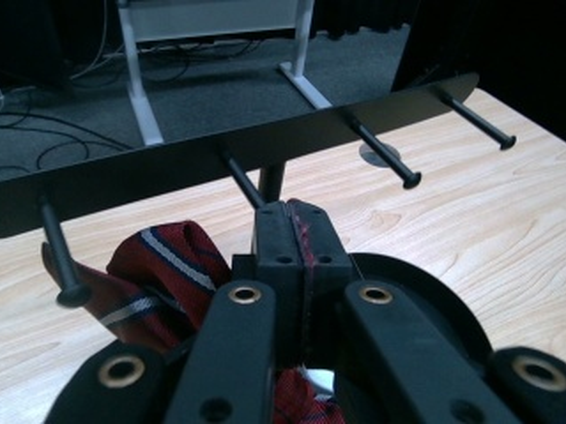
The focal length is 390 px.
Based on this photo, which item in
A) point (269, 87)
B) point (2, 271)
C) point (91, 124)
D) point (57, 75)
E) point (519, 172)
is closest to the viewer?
point (2, 271)

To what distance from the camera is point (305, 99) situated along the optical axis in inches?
67.44

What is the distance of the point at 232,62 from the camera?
187.9 cm

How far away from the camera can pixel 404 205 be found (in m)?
0.41

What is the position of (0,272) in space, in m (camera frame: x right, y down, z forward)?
(-0.237, 0.051, 0.301)

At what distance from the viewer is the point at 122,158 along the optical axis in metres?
0.12

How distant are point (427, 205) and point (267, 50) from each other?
1807 mm

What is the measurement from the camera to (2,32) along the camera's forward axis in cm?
130.8

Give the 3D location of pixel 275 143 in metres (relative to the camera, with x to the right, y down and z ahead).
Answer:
(-0.004, -0.028, 0.160)

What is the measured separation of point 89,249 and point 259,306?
12.23 inches

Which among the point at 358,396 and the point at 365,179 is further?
the point at 365,179

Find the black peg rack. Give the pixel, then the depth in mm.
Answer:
(142, 172), 132 mm

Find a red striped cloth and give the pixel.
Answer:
(161, 265)

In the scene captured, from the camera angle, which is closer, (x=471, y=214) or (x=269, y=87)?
(x=471, y=214)

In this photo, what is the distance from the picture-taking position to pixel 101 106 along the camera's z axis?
5.032 feet

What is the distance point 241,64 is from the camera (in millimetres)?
1878

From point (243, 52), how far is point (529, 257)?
185.5cm

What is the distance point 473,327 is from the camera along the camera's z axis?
297 mm

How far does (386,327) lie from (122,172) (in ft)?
0.33
